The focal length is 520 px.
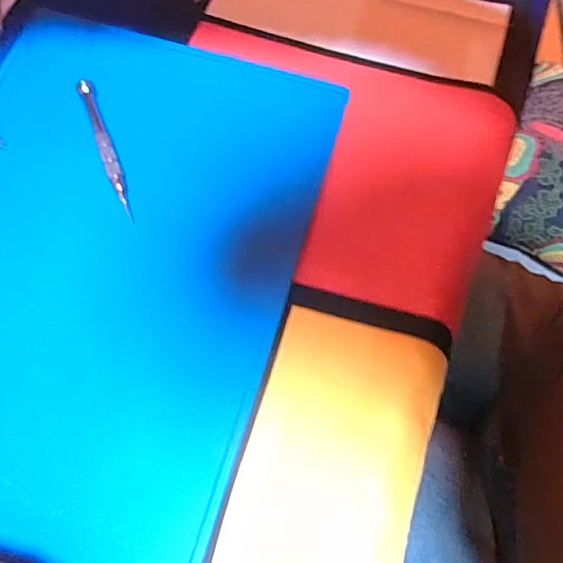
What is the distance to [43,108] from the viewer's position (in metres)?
0.34

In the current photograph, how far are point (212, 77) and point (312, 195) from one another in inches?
4.14

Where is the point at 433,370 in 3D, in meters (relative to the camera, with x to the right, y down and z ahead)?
(0.086, 0.050, 0.295)

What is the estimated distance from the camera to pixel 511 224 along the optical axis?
105.2 centimetres

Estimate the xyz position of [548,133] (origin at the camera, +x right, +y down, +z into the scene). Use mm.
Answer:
(553, -308, 1076)

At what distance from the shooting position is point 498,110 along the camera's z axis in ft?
1.14

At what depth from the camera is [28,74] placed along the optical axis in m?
0.34

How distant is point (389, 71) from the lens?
14.03 inches

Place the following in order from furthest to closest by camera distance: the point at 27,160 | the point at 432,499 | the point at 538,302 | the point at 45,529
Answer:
the point at 538,302 > the point at 432,499 > the point at 27,160 > the point at 45,529

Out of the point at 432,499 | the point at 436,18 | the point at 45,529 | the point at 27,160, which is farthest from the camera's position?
the point at 432,499

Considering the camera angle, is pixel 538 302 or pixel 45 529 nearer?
pixel 45 529

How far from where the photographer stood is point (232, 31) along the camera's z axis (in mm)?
366

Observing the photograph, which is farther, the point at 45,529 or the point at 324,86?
the point at 324,86

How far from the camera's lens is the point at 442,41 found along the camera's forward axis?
375 millimetres

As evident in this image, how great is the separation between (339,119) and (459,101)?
0.272 feet

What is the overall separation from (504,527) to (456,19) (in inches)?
15.03

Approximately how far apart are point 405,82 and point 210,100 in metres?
0.13

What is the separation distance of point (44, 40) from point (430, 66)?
0.863 ft

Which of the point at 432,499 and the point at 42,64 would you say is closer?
the point at 42,64

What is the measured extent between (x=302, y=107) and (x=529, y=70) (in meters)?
0.18

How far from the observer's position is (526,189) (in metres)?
1.05

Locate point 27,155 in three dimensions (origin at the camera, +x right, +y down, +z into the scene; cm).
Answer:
(-16.2, -8.1, 33.2)

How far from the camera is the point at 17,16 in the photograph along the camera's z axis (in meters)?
0.35
